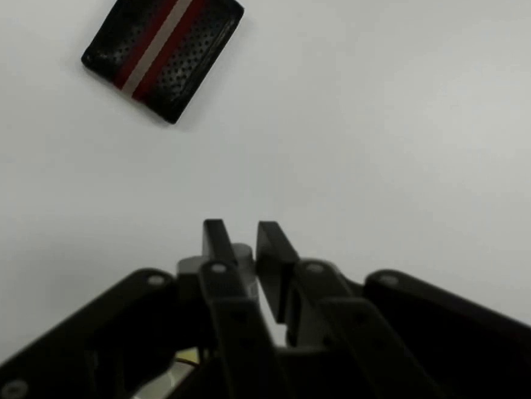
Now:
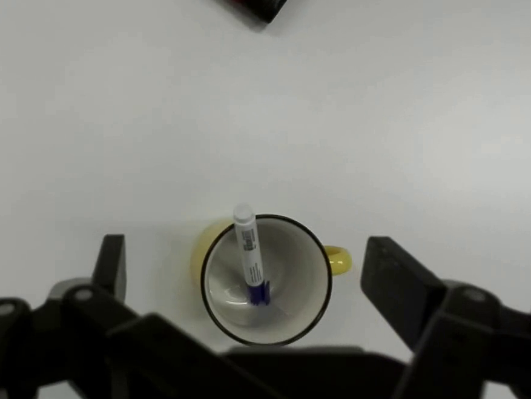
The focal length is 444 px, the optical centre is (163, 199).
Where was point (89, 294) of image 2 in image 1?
on the gripper
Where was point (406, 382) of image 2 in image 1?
on the gripper
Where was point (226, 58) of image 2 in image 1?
[131, 157]
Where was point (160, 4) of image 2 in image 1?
[57, 103]
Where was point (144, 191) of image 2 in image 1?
[51, 299]
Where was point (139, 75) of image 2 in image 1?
[38, 181]
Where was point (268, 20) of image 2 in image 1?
[172, 118]
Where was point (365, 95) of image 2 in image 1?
[278, 187]
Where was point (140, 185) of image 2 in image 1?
[47, 293]
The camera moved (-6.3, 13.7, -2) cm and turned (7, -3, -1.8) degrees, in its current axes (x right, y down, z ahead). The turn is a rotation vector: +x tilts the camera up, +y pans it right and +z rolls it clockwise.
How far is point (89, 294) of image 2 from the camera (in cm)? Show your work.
Match in image 1: it moves with the camera, so can't triangulate
Estimated depth ≈ 11.6 cm
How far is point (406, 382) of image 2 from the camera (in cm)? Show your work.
Match in image 1: it moves with the camera, so can't triangulate
Estimated depth ≈ 7.7 cm
